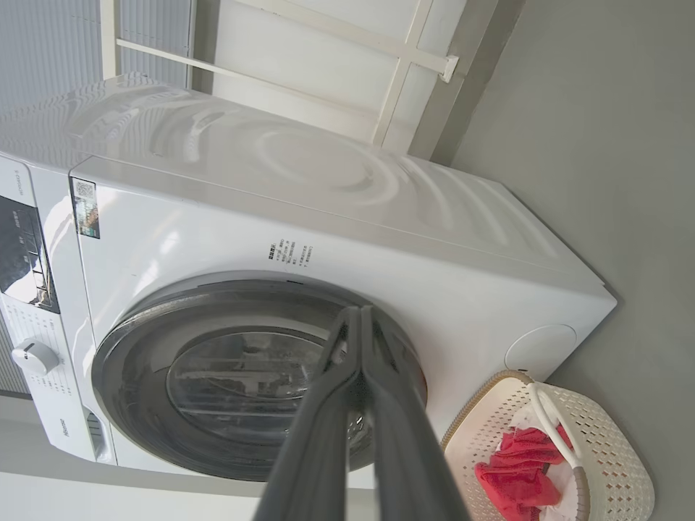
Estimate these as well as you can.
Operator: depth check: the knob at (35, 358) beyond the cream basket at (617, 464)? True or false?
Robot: true
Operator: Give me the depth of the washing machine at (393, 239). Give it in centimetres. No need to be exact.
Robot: roughly 45 cm
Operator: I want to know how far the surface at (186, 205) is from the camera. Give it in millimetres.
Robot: roughly 378 mm
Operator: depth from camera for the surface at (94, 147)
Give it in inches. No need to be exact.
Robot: roughly 16 in
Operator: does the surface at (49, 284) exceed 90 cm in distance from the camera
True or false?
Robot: false
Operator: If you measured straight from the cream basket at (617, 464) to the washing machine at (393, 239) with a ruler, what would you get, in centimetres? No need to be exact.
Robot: roughly 37 cm
